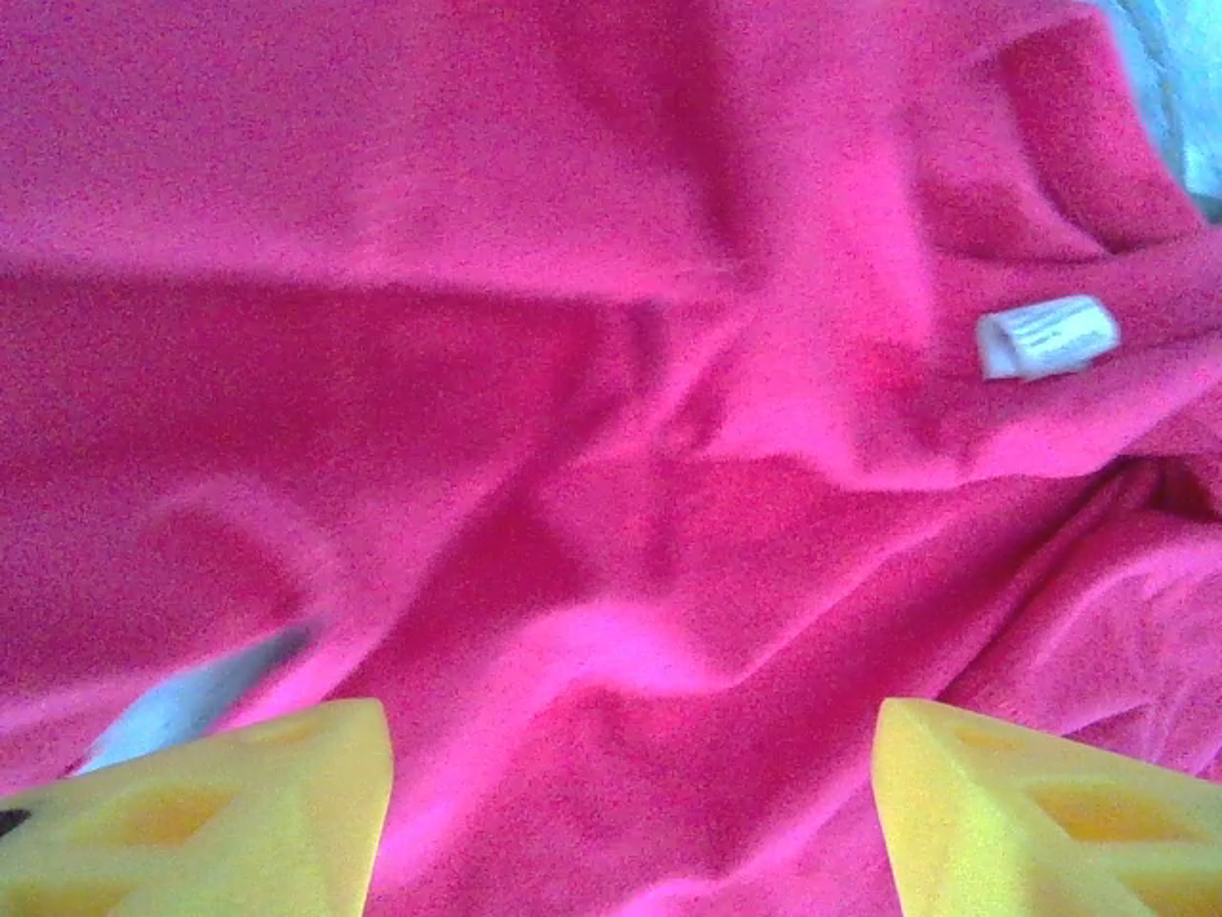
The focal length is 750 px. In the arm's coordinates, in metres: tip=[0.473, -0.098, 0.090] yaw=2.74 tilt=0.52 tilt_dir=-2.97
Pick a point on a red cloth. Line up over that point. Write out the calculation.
Red cloth: pixel (634, 507)
Spot straight below the gripper: (496, 590)
Offset right in the image ≈ 0.031 m
Offset up in the image ≈ 0.013 m
Image right, in the arm's axes = (cos(yaw), sin(yaw)) = (cos(2.74), sin(2.74)) = (-0.920, 0.391)
Image up, in the arm's axes = (-sin(yaw), cos(yaw)) = (-0.391, -0.920)
Move = offset right · image right + offset up · image up = 0.031 · (-0.920, 0.391) + 0.013 · (-0.391, -0.920) = (-0.034, 0.000) m
Target = tip + move = (0.473, -0.098) + (-0.034, 0.000) = (0.439, -0.098) m
Distance to move = √((-0.034)² + 0.000²) = 0.034 m
Lined up before moving (within 0.02 m)? 0.034 ≥ 0.02, so no
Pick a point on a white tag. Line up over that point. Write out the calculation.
White tag: pixel (1045, 339)
Spot straight below the gripper: (496, 590)
Offset right in the image ≈ 0.132 m
Offset up in the image ≈ 0.047 m
Image right, in the arm's axes = (cos(yaw), sin(yaw)) = (cos(2.74), sin(2.74)) = (-0.920, 0.391)
Image up, in the arm's axes = (-sin(yaw), cos(yaw)) = (-0.391, -0.920)
Move = offset right · image right + offset up · image up = 0.132 · (-0.920, 0.391) + 0.047 · (-0.391, -0.920) = (-0.140, 0.008) m
Target = tip + move = (0.473, -0.098) + (-0.140, 0.008) = (0.333, -0.090) m
Distance to move = √((-0.140)² + 0.008²) = 0.140 m
Lined up before moving (within 0.02 m)? 0.140 ≥ 0.02, so no
